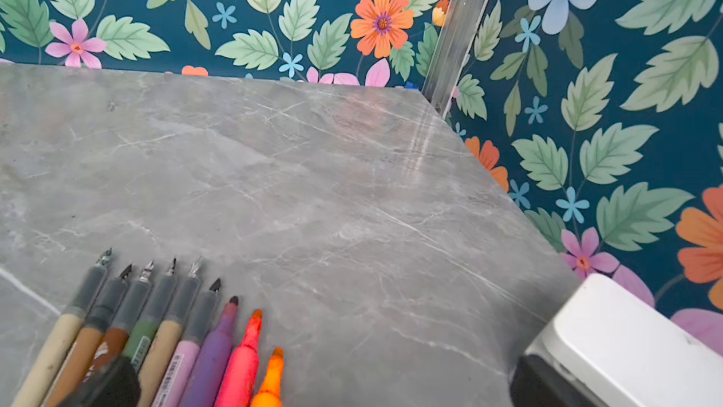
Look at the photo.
need to line the fingers up with the white box at column 670, row 388, which way, left or right? Tell me briefly. Right, judging by the image.
Tell me the along-axis distance from the gripper's tips to the white box at column 670, row 388. Tell me briefly. About 4.9 centimetres along the axis.
